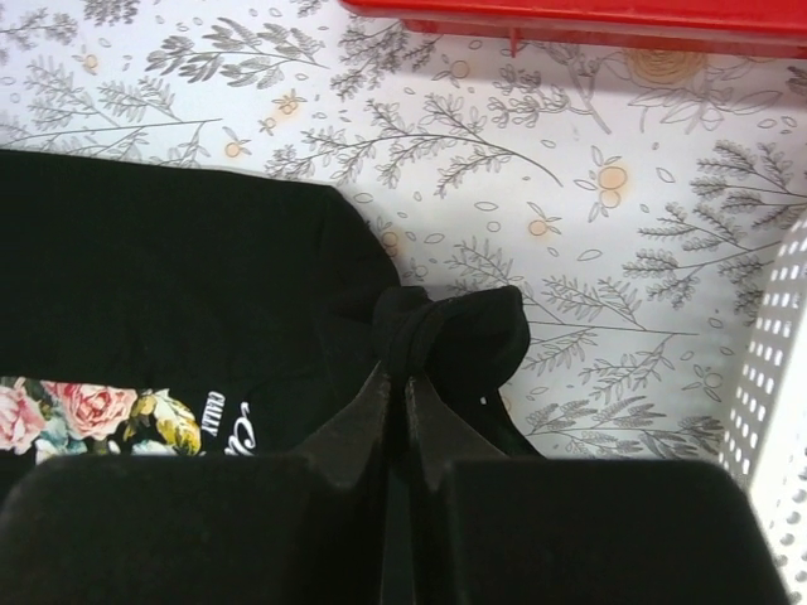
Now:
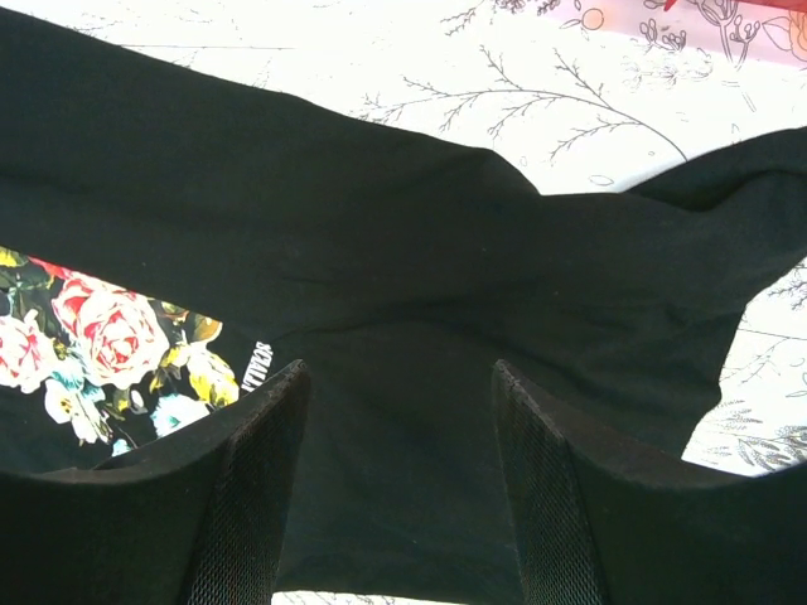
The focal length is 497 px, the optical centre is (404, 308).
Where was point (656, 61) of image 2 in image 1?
[518, 99]
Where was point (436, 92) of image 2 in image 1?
[336, 144]
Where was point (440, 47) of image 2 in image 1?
[336, 107]
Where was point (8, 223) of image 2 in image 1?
out of view
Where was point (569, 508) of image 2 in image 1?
on the gripper
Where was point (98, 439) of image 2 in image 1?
hidden
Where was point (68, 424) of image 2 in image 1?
hidden
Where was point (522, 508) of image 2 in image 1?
on the gripper
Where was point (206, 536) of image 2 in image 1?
on the gripper
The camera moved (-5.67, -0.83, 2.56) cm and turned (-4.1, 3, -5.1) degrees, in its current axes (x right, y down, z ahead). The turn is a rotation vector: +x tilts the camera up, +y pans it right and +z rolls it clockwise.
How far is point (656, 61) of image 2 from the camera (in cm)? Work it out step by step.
Same point in image 1: (518, 99)
Lens distortion: small
Corrected for the turn = (518, 99) rotated by (4.1, -3, 5.1) degrees = (514, 69)
Parallax in x = 514 − 656 = -142 px
Pixels from centre = 514 − 404 = 110 px
Depth = (focal length × move right − pixels from centre × move ahead) ÷ parallax = (497 × (-5.67) − 110 × 2.56) ÷ (-142) = (-2817.99 − 281.6) ÷ (-142) = -3099.59 ÷ (-142) = 21.8 cm
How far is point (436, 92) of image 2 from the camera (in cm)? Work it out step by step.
Same point in image 1: (336, 144)
Lens distortion: small
Corrected for the turn = (336, 144) rotated by (4.1, -3, 5.1) degrees = (324, 95)
Parallax in x = 324 − 436 = -112 px
Pixels from centre = 324 − 404 = -80 px
Depth = (focal length × move right − pixels from centre × move ahead) ÷ parallax = (497 × (-5.67) − (-80) × 2.56) ÷ (-112) = (-2817.99 − (-204.8)) ÷ (-112) = -2613.19 ÷ (-112) = 23.3 cm
